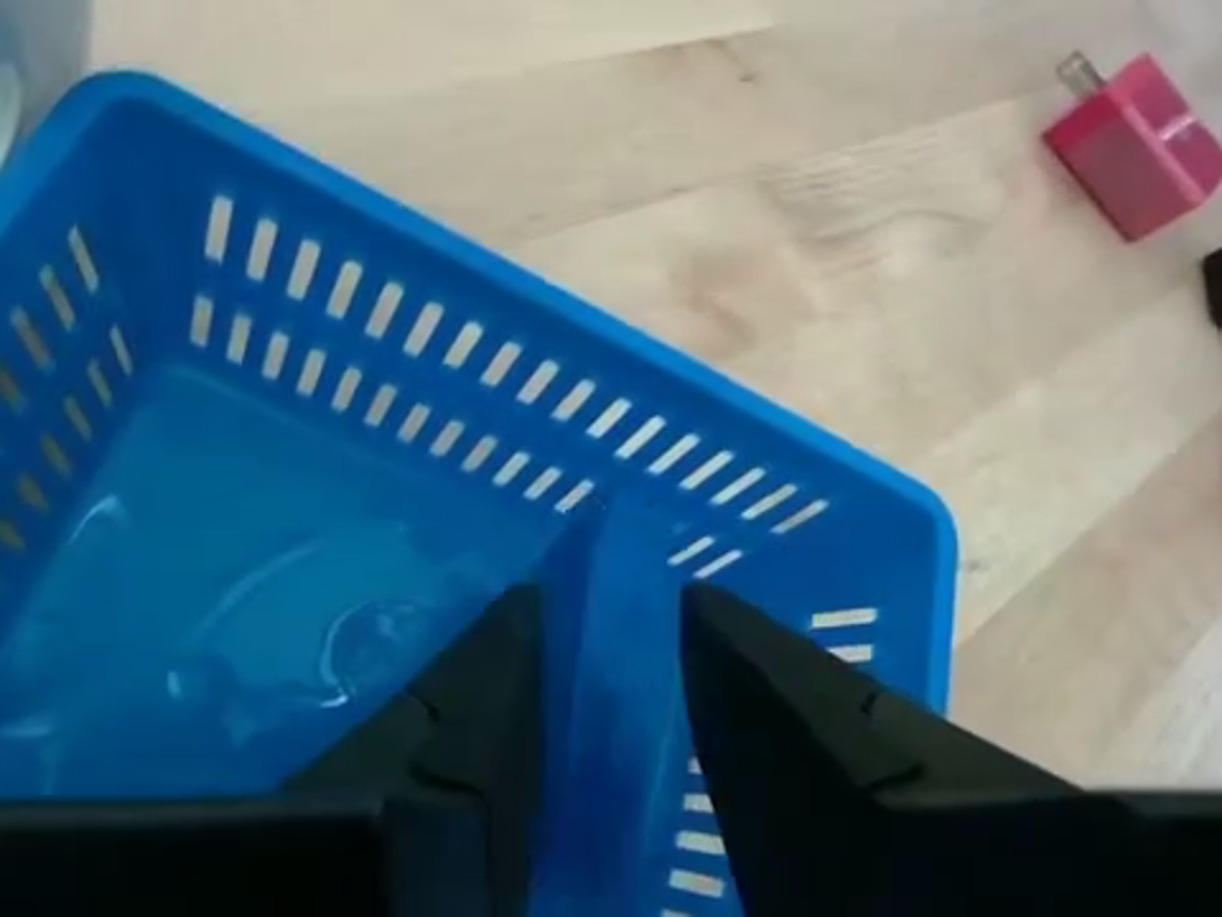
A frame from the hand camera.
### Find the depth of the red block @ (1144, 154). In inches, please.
The red block @ (1144, 154) sits about 11.7 inches away.

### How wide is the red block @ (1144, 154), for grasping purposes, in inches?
Around 1.8 inches across.

